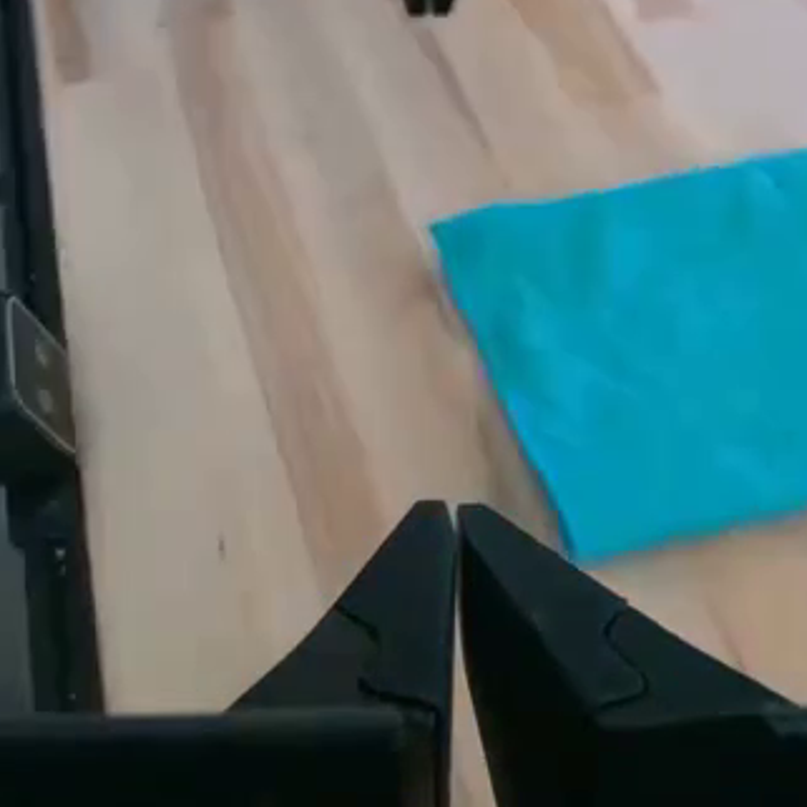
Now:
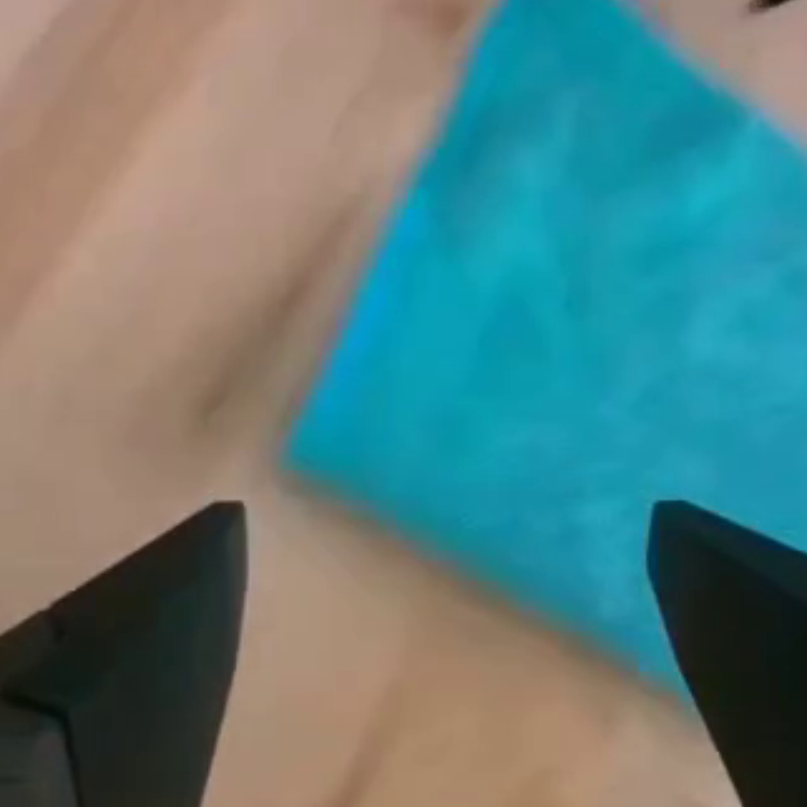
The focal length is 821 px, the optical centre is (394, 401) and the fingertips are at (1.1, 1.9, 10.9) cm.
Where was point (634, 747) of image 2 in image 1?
out of view
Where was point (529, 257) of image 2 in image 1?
[581, 373]
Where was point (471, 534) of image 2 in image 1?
[683, 519]
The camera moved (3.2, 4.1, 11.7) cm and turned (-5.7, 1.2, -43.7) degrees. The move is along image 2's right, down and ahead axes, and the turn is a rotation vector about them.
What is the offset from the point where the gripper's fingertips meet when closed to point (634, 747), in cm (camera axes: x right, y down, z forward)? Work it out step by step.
Same point in image 1: out of view, so can't triangulate
Depth by eye ≈ 15.8 cm
Right of the camera = (x − centre x) × depth / focal length = (634 − 394) × 15.8 / 821 = 4.6 cm
Down from the camera = (y − centre y) × depth / focal length = (747 − 401) × 15.8 / 821 = 6.7 cm
Offset = (right, down, depth) − fingertips = (4.6, 6.7, 15.8) − (1.1, 1.9, 10.9) = (3.5, 4.8, 4.9) cm
Between the fingers? no
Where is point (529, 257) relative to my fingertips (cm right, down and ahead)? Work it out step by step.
Same point in image 1: (581, 373)
Lens distortion: small
Corrected for the turn = (581, 373) rotated by (5.7, -1.2, 43.7) degrees = (562, 429)
Parallax in y = 429 − 257 = 172 px
Pixels from centre = 429 − 401 = 28 px
Depth = (focal length × move down − pixels from centre × move ahead) / parallax = (821 × 4.1 − 28 × 11.7) / 172 = (3366.1 − 327.6) / 172 = 3038.5 / 172 = 17.7 cm
Right of the camera = (x − centre x) × depth / focal length = (529 − 394) × 17.7 / 821 = 2.9 cm
Down from the camera = (y − centre y) × depth / focal length = (257 − 401) × 17.7 / 821 = -3.1 cm
Offset = (right, down, depth) − fingertips = (2.9, -3.1, 17.7) − (1.1, 1.9, 10.9) = (1.8, -5.0, 6.8) cm
Between the fingers? no
